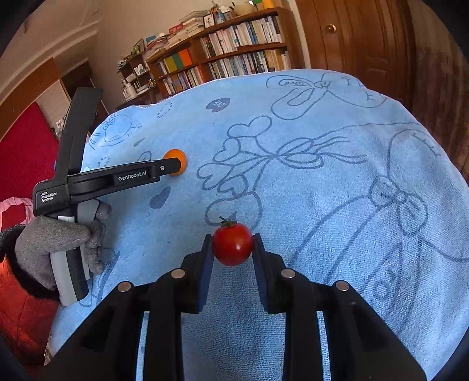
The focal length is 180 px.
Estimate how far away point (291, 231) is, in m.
0.148
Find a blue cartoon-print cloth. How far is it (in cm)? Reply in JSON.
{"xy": [344, 185], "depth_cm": 15.9}
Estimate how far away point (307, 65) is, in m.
1.011
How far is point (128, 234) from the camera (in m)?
0.203
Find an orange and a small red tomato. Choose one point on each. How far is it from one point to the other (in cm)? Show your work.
Orange: pixel (175, 152), depth ≈ 24.6 cm
Small red tomato: pixel (232, 241), depth ≈ 10.7 cm
Gap in the image plane ≈ 12.0 cm
Depth gap = 24.6 - 10.7 = 13.9 cm
Distance = √(gap in the image plane² + depth gap²) = √(12.0² + 13.9²) = 18.4 cm
